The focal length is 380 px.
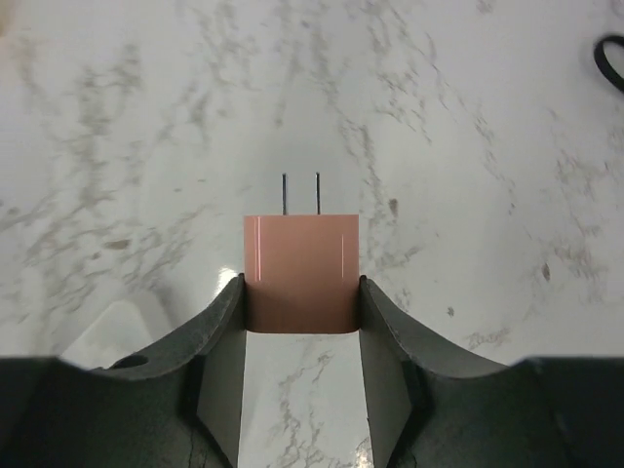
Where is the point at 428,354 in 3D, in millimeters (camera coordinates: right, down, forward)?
(24, 25, 78)

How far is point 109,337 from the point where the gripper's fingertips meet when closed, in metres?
0.20

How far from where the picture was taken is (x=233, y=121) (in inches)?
13.09

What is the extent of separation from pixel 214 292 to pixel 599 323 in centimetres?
30.2

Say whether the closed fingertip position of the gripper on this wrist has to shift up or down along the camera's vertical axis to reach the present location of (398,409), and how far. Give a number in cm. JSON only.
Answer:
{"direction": "down", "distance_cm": 1.7}

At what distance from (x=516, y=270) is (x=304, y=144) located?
0.20 metres

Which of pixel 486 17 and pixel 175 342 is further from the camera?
pixel 486 17

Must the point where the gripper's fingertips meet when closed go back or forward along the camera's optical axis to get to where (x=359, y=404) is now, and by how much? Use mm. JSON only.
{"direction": "forward", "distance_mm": 149}

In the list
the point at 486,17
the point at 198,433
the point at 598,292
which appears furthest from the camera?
the point at 486,17

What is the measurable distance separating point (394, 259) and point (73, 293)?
0.28 m

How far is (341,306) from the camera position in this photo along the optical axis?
0.13 m

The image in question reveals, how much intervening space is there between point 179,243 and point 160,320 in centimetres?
6.8

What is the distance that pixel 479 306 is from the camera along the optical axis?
0.30 meters

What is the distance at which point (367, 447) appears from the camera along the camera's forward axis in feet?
0.96

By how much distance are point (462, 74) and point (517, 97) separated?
48 mm

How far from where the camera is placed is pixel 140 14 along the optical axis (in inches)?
13.88

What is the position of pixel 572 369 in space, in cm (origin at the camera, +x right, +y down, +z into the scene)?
(2.3, 1.2, 3.3)

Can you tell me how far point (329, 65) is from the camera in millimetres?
330

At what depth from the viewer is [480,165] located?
1.014 ft

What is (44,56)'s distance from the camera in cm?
35.7

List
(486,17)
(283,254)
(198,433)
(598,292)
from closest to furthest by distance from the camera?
(198,433) → (283,254) → (598,292) → (486,17)

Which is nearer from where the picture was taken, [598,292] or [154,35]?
[598,292]

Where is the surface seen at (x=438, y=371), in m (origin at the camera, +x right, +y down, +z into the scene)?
(0.021, 0.023, 0.063)

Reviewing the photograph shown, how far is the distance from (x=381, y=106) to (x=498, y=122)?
96 millimetres

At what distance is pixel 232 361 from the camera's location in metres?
0.11

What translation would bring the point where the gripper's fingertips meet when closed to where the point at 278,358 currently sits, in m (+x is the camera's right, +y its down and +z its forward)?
(-0.024, 0.079, 0.158)

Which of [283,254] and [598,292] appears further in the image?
[598,292]
